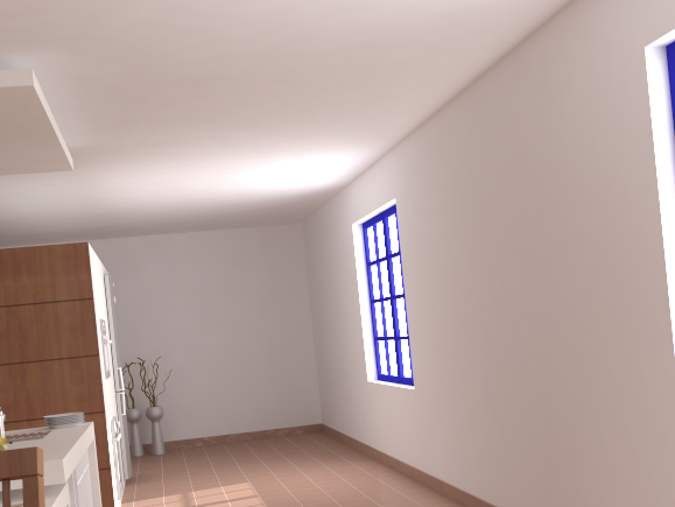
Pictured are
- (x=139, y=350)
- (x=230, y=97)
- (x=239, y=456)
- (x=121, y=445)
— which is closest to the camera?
(x=230, y=97)

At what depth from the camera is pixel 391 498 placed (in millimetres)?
7124

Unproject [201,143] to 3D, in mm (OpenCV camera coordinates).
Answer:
(-882, -704, 6774)

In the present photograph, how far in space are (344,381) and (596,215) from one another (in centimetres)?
641

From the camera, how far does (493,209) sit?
559cm

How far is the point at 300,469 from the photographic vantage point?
29.9ft

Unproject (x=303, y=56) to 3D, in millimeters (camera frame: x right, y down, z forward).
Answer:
(-156, -910, 4878)

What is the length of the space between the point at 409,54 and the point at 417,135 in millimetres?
1975

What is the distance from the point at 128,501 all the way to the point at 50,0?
17.4 ft

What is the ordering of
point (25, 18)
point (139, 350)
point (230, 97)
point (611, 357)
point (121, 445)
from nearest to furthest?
point (25, 18) < point (611, 357) < point (230, 97) < point (121, 445) < point (139, 350)

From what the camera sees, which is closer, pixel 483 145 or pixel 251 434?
pixel 483 145

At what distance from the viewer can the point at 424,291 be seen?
7122 mm

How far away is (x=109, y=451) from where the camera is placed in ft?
23.7

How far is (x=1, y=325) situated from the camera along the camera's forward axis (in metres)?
7.16

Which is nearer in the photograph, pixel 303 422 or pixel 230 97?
pixel 230 97

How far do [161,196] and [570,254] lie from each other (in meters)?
5.08

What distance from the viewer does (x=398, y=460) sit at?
27.3 feet

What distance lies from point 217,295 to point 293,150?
5.04 meters

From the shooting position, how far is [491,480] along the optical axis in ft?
19.7

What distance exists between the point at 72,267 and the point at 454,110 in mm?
2936

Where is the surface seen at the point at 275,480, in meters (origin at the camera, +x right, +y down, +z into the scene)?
(-0.52, 1.90, 8.54)

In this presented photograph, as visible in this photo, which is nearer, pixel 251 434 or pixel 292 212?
pixel 292 212

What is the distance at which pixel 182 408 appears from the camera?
11.9 meters
